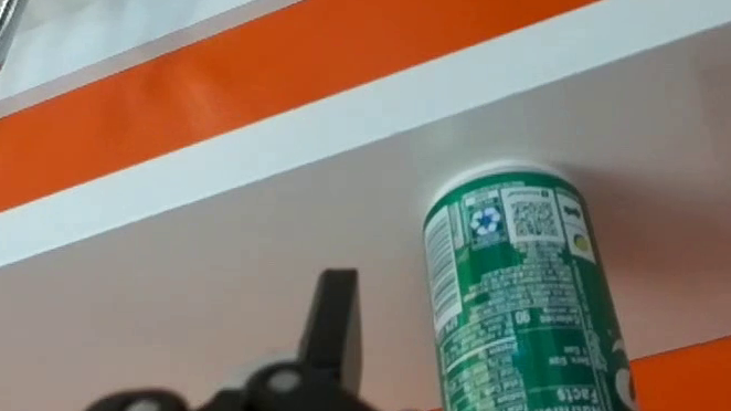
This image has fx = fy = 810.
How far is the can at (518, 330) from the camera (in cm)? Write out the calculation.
Actual size ≈ 5.4 cm
Edges: (436, 351), (613, 307)
Size in pixels = √((613 − 436)² + (351 − 307)²) = 182 px
Depth = focal length × actual size / size in pixels = 810 × 5.4 / 182 = 24.0 cm
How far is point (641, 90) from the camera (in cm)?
24.2
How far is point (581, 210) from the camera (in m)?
0.26
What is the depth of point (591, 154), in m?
0.26
